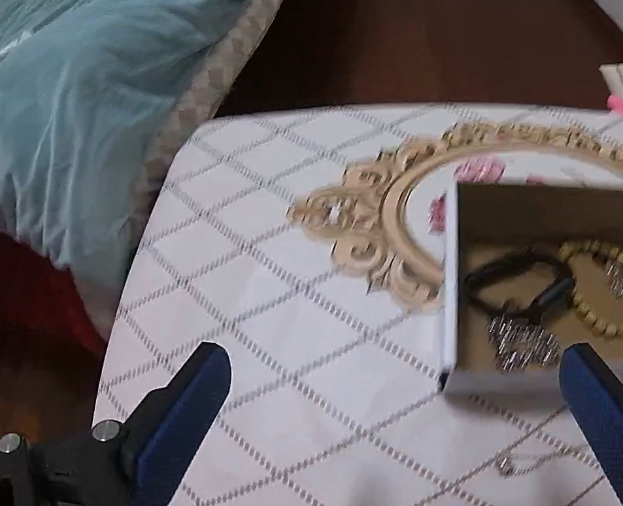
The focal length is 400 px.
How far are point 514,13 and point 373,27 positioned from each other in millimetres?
575

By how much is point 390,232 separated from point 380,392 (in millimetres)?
123

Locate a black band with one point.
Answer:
[513, 280]

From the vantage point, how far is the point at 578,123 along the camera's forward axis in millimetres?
320

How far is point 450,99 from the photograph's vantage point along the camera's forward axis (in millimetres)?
1011

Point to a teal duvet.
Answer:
(62, 59)

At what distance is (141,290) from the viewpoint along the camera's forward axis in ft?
1.087

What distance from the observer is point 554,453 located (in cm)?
19.4

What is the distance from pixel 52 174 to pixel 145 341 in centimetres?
16.5

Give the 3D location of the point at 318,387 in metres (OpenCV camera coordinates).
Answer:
(0.002, 0.089, 0.257)

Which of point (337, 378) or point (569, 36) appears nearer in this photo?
point (337, 378)

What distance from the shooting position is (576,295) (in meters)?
0.233

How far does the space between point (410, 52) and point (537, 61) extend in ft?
1.393

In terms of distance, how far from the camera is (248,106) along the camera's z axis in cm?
116.4

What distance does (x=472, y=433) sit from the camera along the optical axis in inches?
8.56

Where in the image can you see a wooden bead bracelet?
(618, 314)

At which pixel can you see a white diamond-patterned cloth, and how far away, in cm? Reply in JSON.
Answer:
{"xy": [272, 307], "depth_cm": 29.5}

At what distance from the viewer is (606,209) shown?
0.717 ft

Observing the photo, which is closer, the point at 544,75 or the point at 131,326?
the point at 131,326

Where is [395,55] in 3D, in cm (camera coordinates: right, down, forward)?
(25.1, -64.1, 117.0)

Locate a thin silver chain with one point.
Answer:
(527, 461)

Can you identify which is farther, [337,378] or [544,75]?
[544,75]
